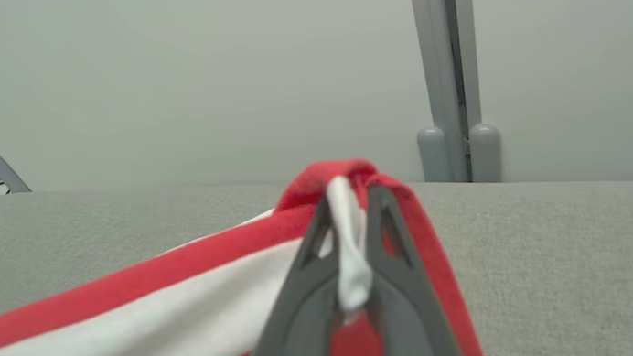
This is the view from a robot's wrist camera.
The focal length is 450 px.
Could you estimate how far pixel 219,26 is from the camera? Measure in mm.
617 millimetres or so.

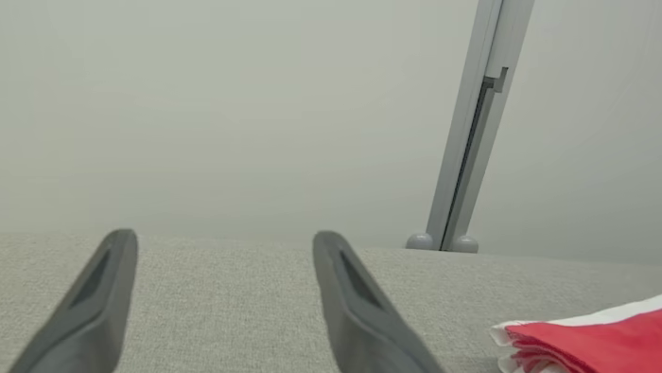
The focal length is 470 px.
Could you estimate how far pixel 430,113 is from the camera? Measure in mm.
723 millimetres or so.

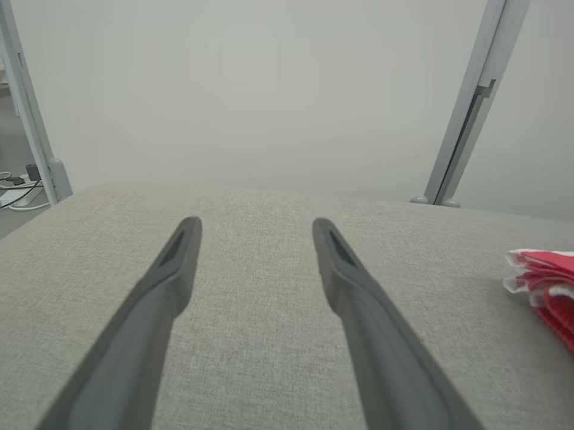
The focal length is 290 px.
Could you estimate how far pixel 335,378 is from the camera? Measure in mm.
190 millimetres or so.

